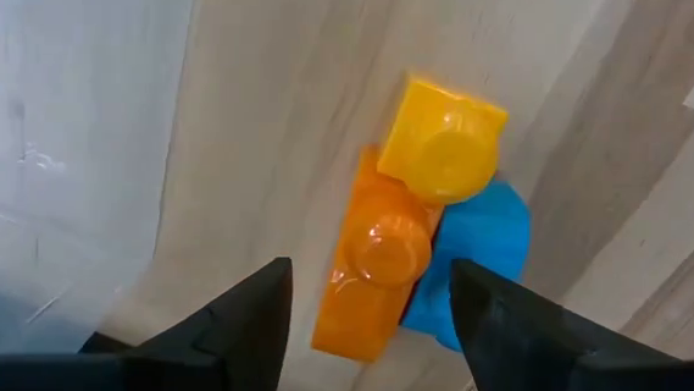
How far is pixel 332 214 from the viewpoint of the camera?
0.578ft

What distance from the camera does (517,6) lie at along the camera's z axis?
13.9 centimetres

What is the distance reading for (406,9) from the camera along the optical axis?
143 mm

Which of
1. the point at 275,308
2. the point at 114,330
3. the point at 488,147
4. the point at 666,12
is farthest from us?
the point at 114,330

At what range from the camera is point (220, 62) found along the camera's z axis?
15.6 cm

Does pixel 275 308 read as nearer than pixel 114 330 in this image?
Yes

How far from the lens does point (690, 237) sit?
0.164m

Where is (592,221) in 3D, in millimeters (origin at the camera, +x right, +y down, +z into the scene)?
(102, 11, 165)

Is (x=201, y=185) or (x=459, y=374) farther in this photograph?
(x=459, y=374)

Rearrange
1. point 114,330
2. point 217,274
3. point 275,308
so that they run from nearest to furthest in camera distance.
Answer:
point 275,308 < point 217,274 < point 114,330

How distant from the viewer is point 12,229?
0.646ft

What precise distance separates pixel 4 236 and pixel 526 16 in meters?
0.262

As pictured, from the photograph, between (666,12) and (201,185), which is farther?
(201,185)

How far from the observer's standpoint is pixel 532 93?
149 millimetres

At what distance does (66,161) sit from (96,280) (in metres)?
0.066

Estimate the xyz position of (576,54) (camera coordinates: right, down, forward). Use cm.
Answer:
(8.2, -5.0, 14.3)

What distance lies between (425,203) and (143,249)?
14.9cm

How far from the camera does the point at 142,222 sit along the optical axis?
0.188 metres

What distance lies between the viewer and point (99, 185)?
0.598 ft

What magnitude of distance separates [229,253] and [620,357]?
0.538 feet

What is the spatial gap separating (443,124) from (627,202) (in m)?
0.107

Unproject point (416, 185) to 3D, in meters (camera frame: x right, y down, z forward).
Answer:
(0.019, -0.003, 0.110)

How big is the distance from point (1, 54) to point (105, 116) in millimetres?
48
